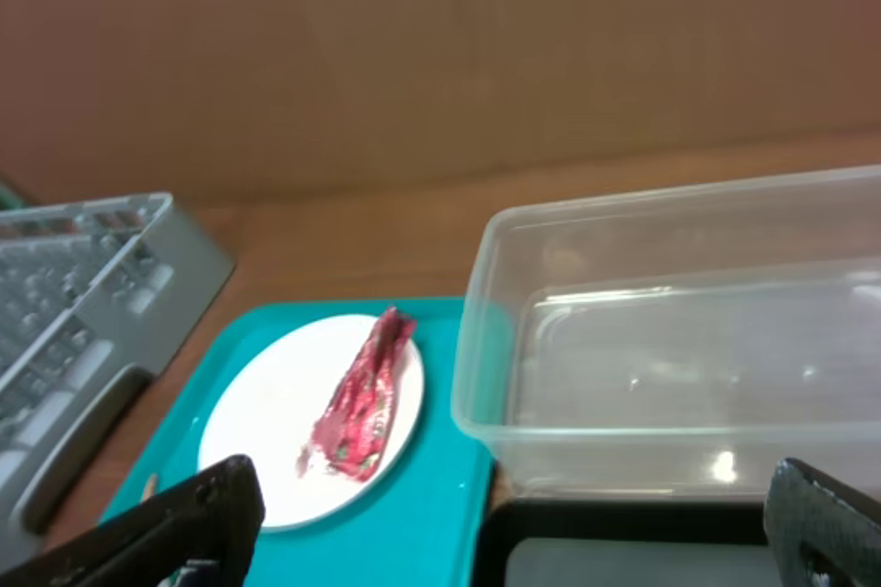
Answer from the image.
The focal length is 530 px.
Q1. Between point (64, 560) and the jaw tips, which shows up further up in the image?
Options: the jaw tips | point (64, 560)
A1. the jaw tips

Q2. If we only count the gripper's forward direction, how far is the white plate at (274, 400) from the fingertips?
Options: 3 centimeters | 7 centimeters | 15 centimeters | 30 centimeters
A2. 30 centimeters

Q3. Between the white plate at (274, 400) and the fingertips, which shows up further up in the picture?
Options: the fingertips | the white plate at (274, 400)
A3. the white plate at (274, 400)

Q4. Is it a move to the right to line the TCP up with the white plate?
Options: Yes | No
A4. No

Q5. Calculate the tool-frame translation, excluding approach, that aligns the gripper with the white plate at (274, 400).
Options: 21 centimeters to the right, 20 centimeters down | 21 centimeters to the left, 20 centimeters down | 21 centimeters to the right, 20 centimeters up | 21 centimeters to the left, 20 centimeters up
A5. 21 centimeters to the left, 20 centimeters down

